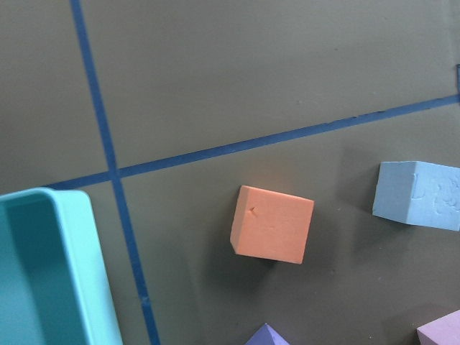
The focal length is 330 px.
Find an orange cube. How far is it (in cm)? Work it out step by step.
Position in the image: (270, 226)
Endpoints: (264, 257), (277, 193)
Apparent size = sqrt((277 - 264)^2 + (257 - 193)^2) = 65 px
Real size ≈ 6.0 cm
Depth = focal length * real size / apparent size = 330 * 6.0 / 65 = 30.5 cm
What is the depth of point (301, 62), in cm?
36.4
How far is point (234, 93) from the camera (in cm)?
35.6
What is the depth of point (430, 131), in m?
0.39
